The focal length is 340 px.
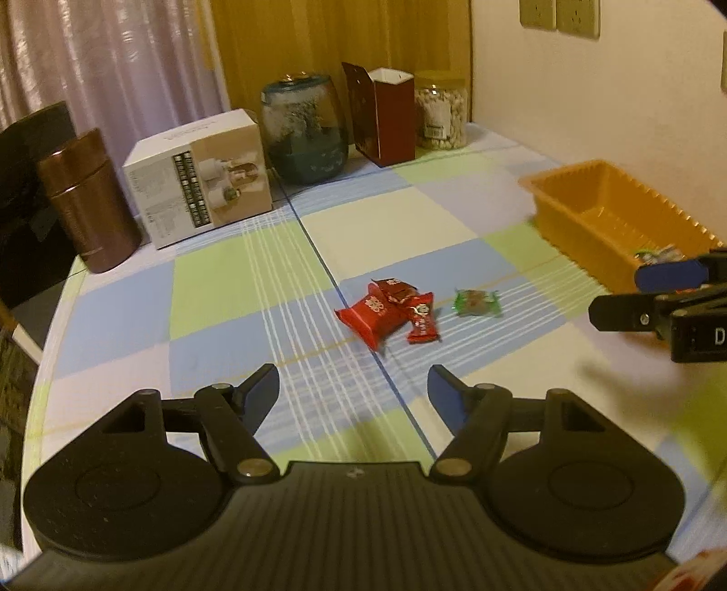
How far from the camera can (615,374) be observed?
8.57 inches

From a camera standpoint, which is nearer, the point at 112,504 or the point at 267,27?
the point at 112,504

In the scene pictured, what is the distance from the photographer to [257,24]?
409mm

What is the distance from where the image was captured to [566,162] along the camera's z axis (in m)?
0.491

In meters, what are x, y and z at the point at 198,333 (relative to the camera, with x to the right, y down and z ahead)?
(-0.150, 0.045, 0.306)

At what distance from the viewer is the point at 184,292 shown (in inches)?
13.81

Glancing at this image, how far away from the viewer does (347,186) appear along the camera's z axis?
0.488 metres

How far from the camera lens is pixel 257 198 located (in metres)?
0.442

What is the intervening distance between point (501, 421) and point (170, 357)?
29.9cm

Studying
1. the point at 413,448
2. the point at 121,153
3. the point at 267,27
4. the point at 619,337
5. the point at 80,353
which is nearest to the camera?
the point at 413,448

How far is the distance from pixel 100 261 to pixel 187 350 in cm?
25.0

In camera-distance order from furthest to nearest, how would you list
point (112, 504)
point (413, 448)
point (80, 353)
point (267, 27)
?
point (267, 27) → point (80, 353) → point (413, 448) → point (112, 504)

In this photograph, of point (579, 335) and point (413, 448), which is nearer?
point (413, 448)

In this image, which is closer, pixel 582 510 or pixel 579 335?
pixel 582 510

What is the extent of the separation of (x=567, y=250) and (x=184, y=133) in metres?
0.505

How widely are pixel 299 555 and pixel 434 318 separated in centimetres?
26.5

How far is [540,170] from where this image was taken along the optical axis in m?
0.487

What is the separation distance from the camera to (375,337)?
0.262 meters

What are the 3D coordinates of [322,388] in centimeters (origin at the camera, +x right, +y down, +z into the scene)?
(-2.4, 7.8, 25.5)

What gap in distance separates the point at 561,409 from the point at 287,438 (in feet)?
0.642

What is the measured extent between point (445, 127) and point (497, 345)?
423 millimetres

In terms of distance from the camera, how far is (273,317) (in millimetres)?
315

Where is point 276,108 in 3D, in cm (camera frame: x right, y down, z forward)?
(-10.8, -24.9, 42.0)
